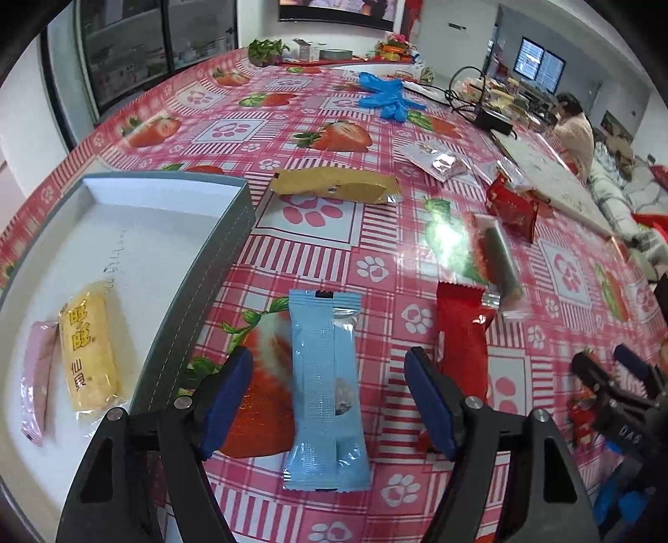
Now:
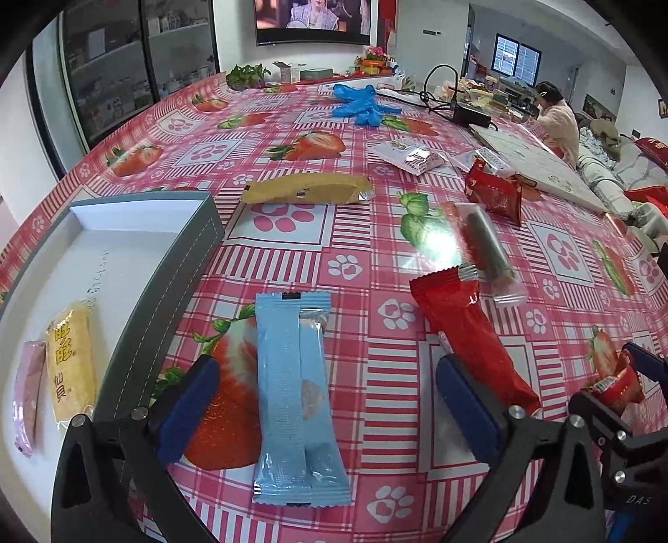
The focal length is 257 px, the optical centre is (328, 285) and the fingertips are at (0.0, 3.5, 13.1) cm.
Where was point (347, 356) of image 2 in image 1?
[371, 355]
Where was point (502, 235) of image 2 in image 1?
[514, 251]
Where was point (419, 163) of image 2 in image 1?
[445, 169]
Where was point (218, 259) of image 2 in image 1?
[247, 248]
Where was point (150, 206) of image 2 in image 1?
[175, 186]
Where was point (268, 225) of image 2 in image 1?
[297, 217]
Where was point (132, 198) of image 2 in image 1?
[155, 175]
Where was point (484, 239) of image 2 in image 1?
[499, 255]
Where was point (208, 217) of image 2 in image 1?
[243, 206]
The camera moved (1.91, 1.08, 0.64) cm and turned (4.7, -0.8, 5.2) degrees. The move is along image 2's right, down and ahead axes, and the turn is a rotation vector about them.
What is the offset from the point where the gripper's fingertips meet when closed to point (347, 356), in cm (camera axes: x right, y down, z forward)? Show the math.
Match in image 1: (371, 355)
Lens distortion: too large to triangulate
Estimated depth ~ 11.7 cm
Right of the camera = (x - centre x) * depth / focal length = (347 - 328) * 11.7 / 257 = 0.9 cm
Down from the camera = (y - centre y) * depth / focal length = (356 - 285) * 11.7 / 257 = 3.2 cm
Offset = (right, down, depth) - fingertips = (0.9, 3.2, 11.7) - (0.0, 3.5, 13.1) = (0.9, -0.3, -1.4) cm
Would the fingertips close on that exact spot? yes
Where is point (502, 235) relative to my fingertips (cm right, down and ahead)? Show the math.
Match in image 1: (514, 251)
Lens distortion: too large to triangulate
Estimated depth ~ 17.0 cm
Right of the camera ~ 14.0 cm
Down from the camera ~ -4.0 cm
Offset = (right, down, depth) - fingertips = (14.0, -4.0, 17.0) - (0.0, 3.5, 13.1) = (14.0, -7.5, 3.9) cm
Would the fingertips close on that exact spot? no
